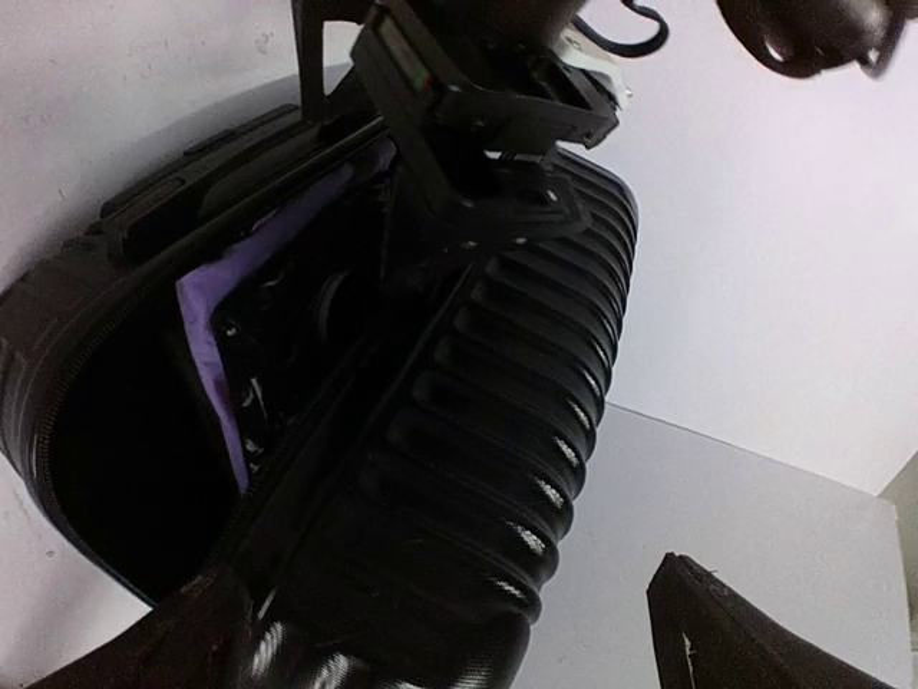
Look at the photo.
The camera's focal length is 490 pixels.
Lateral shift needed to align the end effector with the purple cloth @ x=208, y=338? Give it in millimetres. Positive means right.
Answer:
-131
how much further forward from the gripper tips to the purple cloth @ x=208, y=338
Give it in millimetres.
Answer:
162
